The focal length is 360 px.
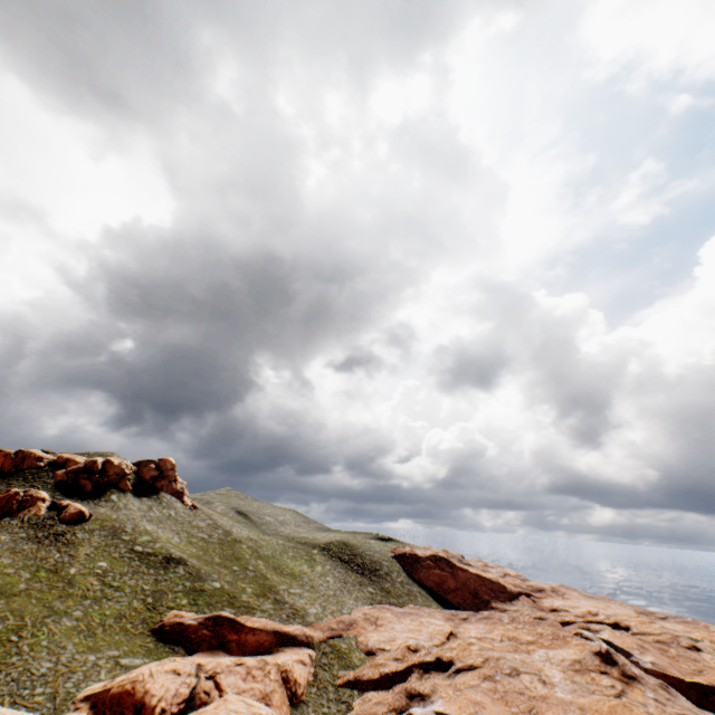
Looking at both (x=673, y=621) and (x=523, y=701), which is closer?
(x=523, y=701)

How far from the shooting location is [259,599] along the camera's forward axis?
163ft

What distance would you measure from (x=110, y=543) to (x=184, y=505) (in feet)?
67.9

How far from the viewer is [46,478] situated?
58.8 m

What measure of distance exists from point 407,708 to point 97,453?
66.9 meters

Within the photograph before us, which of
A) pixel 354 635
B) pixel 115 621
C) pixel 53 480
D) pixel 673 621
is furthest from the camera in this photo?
pixel 673 621

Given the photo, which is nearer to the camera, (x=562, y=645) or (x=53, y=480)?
(x=562, y=645)

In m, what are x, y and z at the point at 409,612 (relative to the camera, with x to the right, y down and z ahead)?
(8.06, 39.63, 55.50)

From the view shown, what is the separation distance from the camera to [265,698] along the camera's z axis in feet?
105

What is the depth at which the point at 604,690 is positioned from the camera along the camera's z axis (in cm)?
3794

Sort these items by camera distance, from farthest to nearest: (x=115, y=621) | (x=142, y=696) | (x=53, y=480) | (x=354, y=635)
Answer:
(x=53, y=480) > (x=354, y=635) > (x=115, y=621) > (x=142, y=696)

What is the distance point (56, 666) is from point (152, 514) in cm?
3508

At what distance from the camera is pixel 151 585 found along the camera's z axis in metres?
45.3

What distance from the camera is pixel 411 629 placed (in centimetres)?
4944

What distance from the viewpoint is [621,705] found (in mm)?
32625

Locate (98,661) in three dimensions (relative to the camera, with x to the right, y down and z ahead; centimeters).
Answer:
(-2322, 2733, 3209)

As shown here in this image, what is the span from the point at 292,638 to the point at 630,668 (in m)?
40.3

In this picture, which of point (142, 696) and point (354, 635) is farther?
point (354, 635)

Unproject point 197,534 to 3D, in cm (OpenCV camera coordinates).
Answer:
(-2813, 3107, 6272)

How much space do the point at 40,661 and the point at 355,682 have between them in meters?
29.0

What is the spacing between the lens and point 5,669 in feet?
92.8

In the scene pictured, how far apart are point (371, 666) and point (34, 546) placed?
43903 millimetres

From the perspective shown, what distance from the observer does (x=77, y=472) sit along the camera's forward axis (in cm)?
6075
